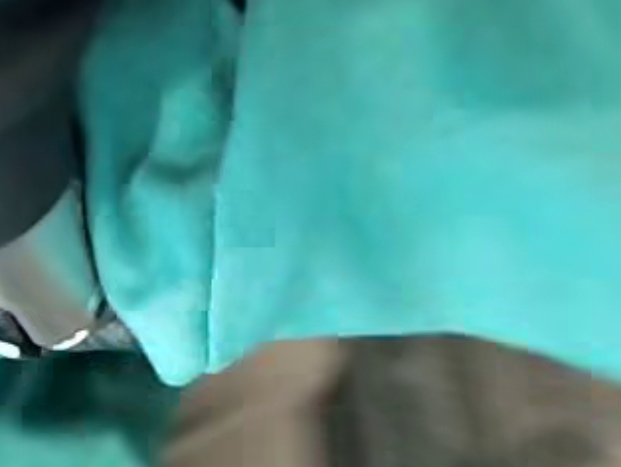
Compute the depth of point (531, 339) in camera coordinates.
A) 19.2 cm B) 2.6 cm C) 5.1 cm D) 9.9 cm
D
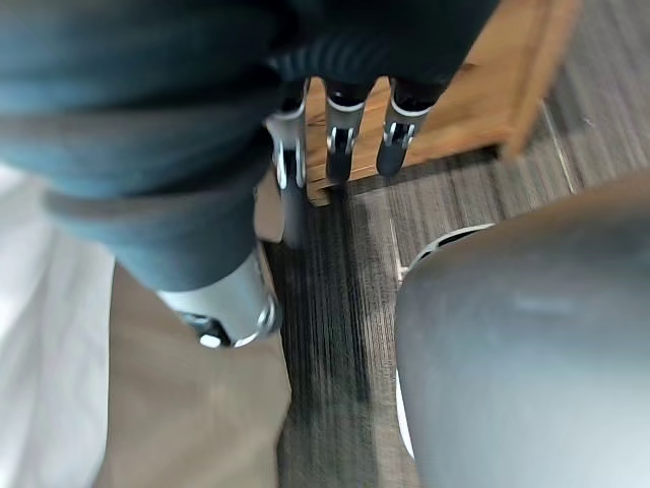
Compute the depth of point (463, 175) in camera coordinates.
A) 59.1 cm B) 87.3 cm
A
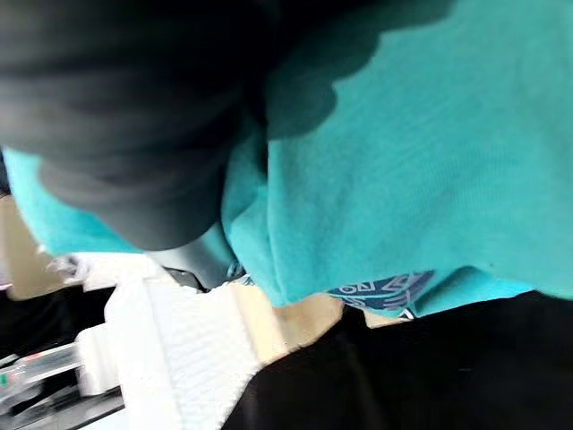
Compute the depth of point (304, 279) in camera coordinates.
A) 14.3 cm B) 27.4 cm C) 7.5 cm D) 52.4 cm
C
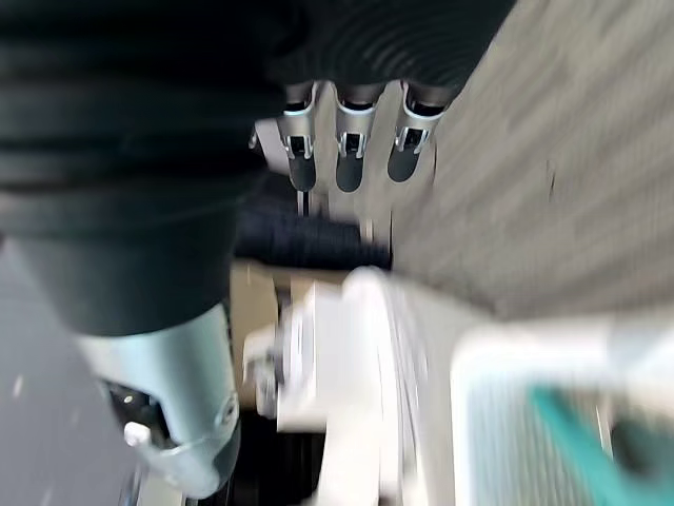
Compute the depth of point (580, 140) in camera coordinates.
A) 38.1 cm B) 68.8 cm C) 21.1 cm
B
